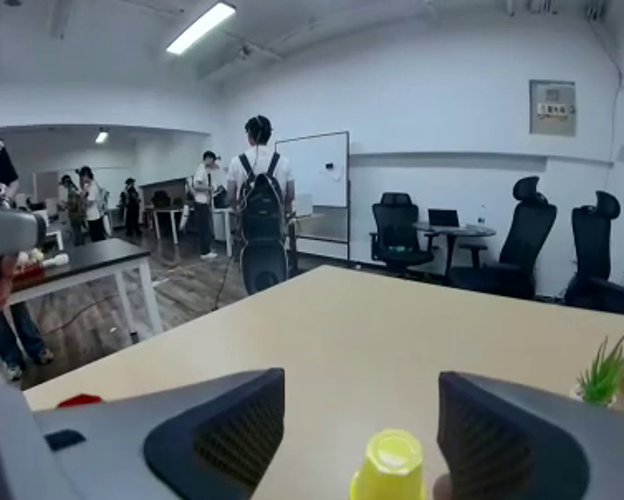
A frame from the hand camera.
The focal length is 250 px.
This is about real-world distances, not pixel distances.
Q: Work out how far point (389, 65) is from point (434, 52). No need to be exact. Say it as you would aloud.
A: fifty-two centimetres
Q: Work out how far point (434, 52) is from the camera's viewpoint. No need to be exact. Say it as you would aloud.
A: one hundred ninety-eight centimetres
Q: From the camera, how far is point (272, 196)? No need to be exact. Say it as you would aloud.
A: one hundred sixty centimetres
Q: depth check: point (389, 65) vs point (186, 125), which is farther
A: point (186, 125)
